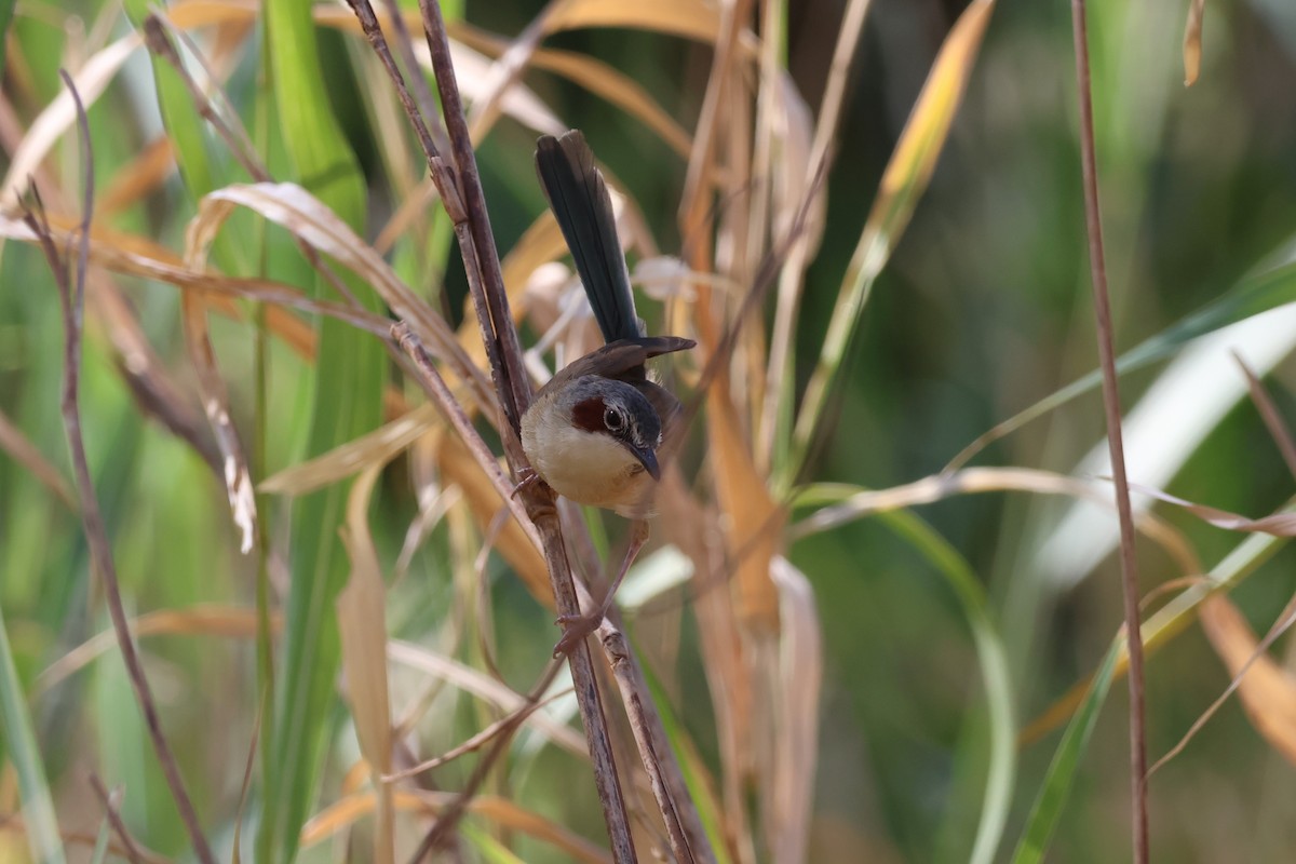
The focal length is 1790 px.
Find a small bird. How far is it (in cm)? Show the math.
Pixel: (608, 382)
Edge pixels: (581, 134), (601, 619)
Size in the image = √((601 - 581)² + (619 - 134)²) = 485 px
True size ≈ 11.4 cm
Distance from the camera = focal length · true size / size in the image = 1790 · 11.4 / 485 = 42.1 cm
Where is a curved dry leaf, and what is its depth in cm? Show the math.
Pixel: (341, 251)
Edge pixels: (225, 188), (488, 385)
Size in the image = √((488 - 225)² + (385 - 188)²) = 329 px
True size ≈ 7.1 cm
Distance from the camera = focal length · true size / size in the image = 1790 · 7.1 / 329 = 38.6 cm
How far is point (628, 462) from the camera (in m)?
0.422
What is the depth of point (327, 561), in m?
0.424
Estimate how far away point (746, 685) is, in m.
0.454
